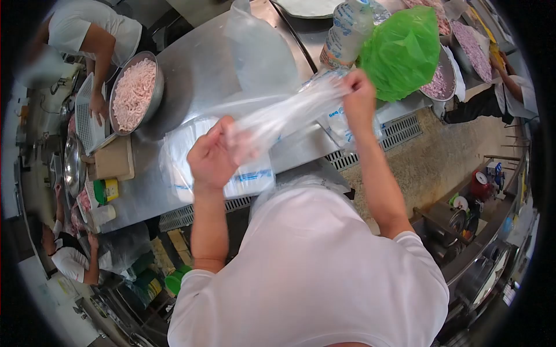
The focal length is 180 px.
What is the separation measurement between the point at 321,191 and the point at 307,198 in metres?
0.043

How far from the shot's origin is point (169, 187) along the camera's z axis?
20.89 inches

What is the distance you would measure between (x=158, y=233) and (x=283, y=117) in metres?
2.200

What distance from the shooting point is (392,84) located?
0.285m

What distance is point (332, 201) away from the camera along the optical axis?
359 mm

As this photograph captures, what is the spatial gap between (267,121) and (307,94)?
7.6cm

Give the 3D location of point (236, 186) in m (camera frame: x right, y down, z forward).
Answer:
(-0.114, 0.059, 0.567)

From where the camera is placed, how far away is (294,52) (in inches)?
19.69

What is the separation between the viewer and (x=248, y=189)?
1.856ft

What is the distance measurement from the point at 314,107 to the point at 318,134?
0.257 metres

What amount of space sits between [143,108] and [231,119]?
486 millimetres

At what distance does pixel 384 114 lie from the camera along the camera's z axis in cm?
46.2

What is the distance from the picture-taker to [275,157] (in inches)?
21.36

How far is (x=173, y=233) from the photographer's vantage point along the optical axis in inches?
61.03

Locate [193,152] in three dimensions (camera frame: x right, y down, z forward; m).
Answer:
(-0.117, -0.024, 0.245)

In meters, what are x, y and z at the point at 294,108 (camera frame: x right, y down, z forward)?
(0.034, -0.092, 0.259)

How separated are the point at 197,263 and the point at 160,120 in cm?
59.2

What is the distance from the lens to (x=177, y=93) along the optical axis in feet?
1.914
